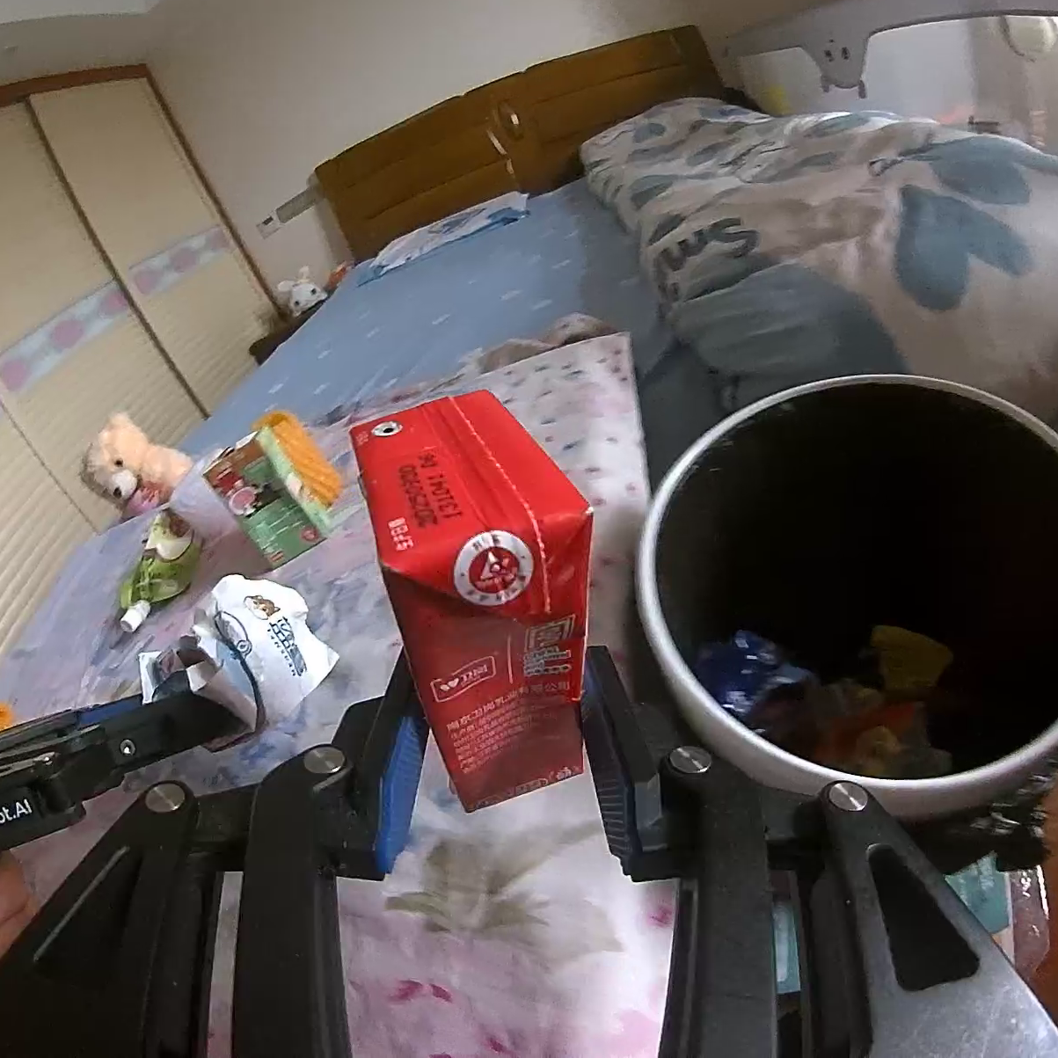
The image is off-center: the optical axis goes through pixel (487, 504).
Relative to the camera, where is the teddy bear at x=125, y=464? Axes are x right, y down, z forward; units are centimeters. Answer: (-53.7, -7.7, 63.7)
